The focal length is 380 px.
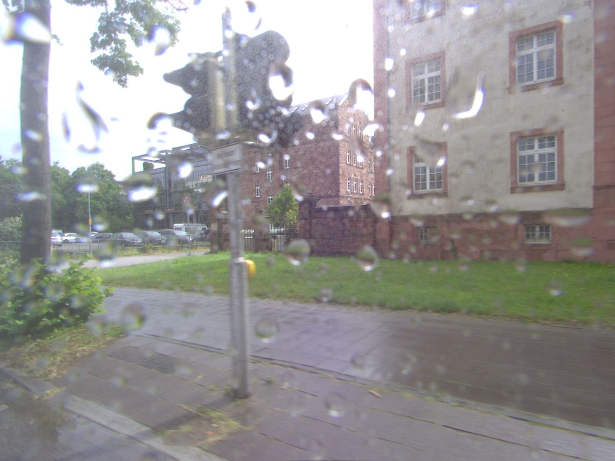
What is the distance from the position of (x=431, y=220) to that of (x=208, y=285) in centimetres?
902

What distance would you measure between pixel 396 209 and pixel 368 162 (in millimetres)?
45051

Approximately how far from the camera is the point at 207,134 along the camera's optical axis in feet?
10.3

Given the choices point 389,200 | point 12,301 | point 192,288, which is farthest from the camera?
point 389,200

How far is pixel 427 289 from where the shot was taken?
23.9 feet

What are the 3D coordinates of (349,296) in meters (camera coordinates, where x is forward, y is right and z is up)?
(6.94, 0.79, -1.17)

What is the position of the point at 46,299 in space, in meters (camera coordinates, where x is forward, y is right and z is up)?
(5.38, -3.59, -0.92)

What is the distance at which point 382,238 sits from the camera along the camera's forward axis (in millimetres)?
15583

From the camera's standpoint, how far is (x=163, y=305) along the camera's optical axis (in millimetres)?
7185

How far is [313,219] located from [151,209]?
69.2m

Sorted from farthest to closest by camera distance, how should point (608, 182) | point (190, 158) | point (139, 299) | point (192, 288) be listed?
point (608, 182) → point (192, 288) → point (139, 299) → point (190, 158)

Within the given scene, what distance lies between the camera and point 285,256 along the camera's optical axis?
17.1m

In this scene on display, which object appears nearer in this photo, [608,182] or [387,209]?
[608,182]

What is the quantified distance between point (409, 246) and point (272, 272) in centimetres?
689

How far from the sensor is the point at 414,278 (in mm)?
8512

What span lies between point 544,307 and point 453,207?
9.01 m

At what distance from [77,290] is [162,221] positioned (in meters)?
75.1

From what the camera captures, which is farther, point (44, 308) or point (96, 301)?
point (96, 301)

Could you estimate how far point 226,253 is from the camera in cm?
1919

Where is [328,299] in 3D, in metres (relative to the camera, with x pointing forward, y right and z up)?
(6.85, 0.39, -1.20)

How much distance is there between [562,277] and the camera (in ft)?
25.4

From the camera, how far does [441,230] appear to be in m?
14.2

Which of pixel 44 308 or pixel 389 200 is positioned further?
pixel 389 200
